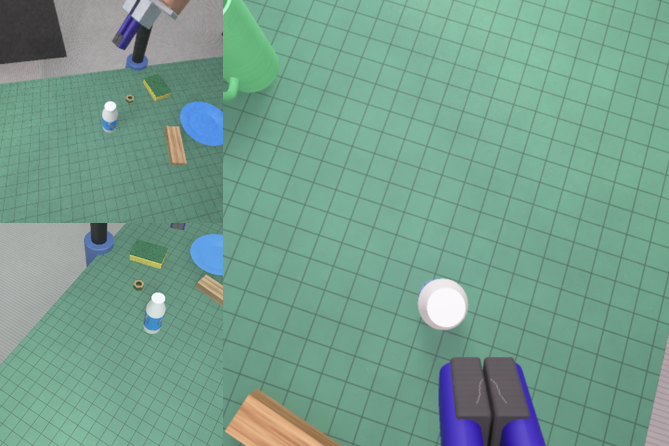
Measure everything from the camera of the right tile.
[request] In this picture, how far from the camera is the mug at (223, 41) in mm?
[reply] 341 mm
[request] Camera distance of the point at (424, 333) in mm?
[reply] 402 mm
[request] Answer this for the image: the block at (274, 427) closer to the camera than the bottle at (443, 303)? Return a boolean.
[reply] False
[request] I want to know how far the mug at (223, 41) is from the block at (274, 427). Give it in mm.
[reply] 380 mm
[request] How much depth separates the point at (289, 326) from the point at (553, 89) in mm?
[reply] 65 mm
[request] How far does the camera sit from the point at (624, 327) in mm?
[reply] 420 mm
